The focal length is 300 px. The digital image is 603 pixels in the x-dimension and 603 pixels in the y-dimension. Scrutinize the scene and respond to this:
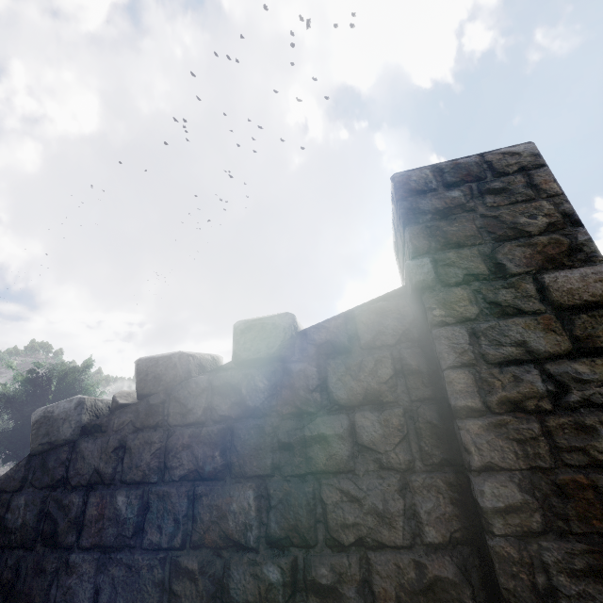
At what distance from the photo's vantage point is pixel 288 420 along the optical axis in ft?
8.69

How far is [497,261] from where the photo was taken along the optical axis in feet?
7.97

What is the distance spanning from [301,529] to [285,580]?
1.10ft

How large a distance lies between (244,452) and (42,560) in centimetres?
213

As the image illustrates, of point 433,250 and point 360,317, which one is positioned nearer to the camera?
point 433,250

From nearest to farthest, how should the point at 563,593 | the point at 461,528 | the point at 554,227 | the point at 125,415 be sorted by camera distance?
the point at 563,593, the point at 461,528, the point at 554,227, the point at 125,415

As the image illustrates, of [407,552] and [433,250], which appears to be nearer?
[407,552]

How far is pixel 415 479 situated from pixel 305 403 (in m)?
1.00

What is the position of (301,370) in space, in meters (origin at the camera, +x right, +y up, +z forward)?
(0.00, -0.64, 2.79)

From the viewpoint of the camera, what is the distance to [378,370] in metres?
2.61

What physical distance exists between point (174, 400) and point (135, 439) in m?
0.52

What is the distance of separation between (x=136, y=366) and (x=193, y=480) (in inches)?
53.0

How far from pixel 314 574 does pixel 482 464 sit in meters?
1.43

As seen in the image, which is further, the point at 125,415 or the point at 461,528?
the point at 125,415

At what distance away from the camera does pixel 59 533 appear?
2811 millimetres

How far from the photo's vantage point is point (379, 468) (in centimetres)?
232

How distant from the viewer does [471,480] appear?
2010mm

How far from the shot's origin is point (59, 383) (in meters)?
27.5

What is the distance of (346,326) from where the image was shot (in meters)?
2.85

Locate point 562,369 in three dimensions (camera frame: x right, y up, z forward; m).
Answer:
(1.75, -0.46, 2.03)

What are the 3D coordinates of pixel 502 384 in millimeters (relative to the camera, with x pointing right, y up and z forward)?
(1386, -575, 2078)

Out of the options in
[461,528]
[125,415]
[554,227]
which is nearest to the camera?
[461,528]

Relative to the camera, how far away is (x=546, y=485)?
181 centimetres
